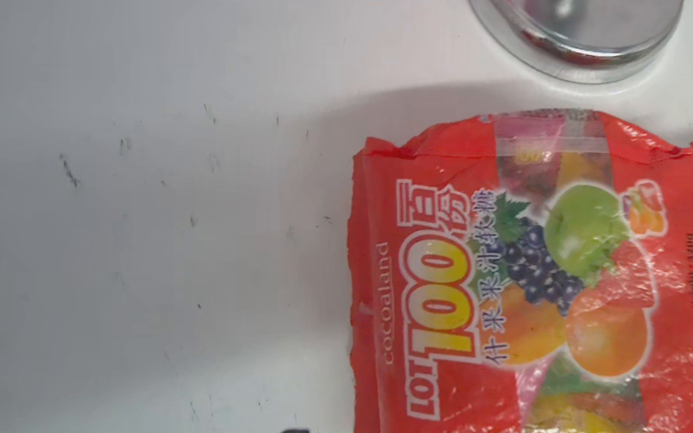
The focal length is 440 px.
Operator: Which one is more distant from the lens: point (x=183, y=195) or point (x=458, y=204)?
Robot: point (x=183, y=195)
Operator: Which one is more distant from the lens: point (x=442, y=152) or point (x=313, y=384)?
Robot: point (x=313, y=384)
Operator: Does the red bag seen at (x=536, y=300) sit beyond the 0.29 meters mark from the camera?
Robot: nope
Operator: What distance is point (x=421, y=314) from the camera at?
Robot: about 0.164 meters
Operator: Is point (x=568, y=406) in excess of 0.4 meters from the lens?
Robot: nope
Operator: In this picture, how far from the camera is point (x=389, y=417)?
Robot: about 0.166 meters
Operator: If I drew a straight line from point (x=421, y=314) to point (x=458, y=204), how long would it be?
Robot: about 0.043 meters
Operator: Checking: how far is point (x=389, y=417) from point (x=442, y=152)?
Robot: about 0.096 meters
